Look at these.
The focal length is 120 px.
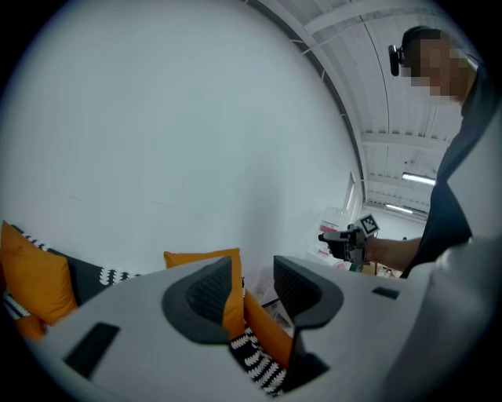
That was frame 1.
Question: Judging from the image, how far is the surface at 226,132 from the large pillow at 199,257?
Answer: From the surface at 226,132 to the large pillow at 199,257 it is 59.2 centimetres.

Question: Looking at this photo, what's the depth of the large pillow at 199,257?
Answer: The picture puts the large pillow at 199,257 at a depth of 48.8 centimetres.

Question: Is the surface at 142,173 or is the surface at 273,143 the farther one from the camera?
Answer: From the camera's viewpoint, the farther of the surface at 142,173 and the surface at 273,143 is the surface at 273,143.

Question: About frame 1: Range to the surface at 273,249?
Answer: Along the camera's viewing axis, the surface at 273,249 is 86.2 centimetres out.

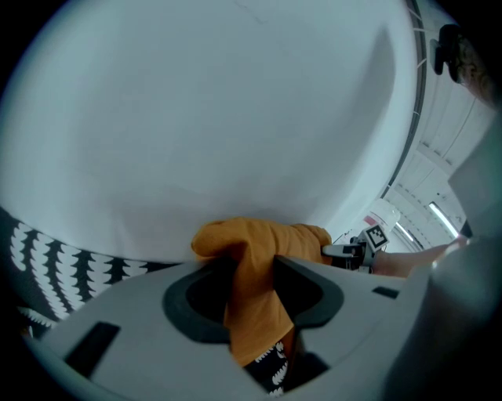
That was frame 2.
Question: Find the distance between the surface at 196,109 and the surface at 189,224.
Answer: The distance from the surface at 196,109 to the surface at 189,224 is 13.6 centimetres.

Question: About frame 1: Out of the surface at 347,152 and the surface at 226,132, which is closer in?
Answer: Measured from the camera, the closer of the surface at 347,152 and the surface at 226,132 is the surface at 226,132.

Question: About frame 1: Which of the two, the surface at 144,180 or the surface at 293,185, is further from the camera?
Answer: When the surface at 144,180 and the surface at 293,185 are compared by camera distance, the farther is the surface at 293,185.

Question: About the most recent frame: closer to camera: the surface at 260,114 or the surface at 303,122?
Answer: Comparing the surface at 260,114 and the surface at 303,122, the smaller distance from the camera belongs to the surface at 260,114.

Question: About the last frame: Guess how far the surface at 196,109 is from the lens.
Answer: The surface at 196,109 lies at roughly 8.2 centimetres from the camera.

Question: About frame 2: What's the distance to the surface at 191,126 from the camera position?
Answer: The range from the camera to the surface at 191,126 is 8.9 centimetres.

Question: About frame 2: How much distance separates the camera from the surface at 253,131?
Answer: The depth of the surface at 253,131 is 11.8 centimetres.

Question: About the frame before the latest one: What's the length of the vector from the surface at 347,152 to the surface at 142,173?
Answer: The vector from the surface at 347,152 to the surface at 142,173 has a length of 248.2 centimetres.

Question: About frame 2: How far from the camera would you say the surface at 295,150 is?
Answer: The z-distance from the camera to the surface at 295,150 is 16.2 centimetres.

